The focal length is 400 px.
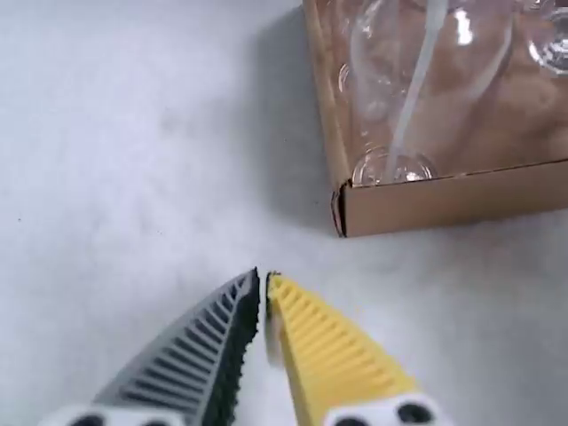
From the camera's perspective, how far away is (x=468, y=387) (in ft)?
0.463

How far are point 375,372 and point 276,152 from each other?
112mm

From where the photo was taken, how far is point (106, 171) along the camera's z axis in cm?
18.5

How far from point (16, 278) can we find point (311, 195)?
0.129 m

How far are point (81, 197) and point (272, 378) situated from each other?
114 mm

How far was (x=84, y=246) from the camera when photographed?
173mm

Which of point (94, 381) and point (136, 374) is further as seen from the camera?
point (94, 381)

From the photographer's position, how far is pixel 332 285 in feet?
0.518

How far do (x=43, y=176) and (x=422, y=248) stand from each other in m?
0.169

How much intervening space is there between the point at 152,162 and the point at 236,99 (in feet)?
0.163

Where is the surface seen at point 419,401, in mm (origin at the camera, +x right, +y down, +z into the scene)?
(28, 38, 79)

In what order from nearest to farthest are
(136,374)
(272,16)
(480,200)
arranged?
(136,374)
(480,200)
(272,16)

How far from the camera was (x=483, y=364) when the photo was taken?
143 millimetres

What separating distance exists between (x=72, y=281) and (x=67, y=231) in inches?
0.91

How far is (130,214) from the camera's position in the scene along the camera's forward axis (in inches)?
6.95

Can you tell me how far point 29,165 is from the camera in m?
0.189

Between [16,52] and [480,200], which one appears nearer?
[480,200]

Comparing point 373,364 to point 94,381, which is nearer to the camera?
point 373,364

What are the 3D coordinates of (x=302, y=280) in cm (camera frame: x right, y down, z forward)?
(1.1, 2.8, 15.9)

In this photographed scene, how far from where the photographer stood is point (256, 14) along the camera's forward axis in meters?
0.210

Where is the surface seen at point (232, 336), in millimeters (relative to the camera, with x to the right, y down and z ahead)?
(-11, 32, 103)

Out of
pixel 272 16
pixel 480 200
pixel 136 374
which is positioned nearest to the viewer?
pixel 136 374

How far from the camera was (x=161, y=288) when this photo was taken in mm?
164
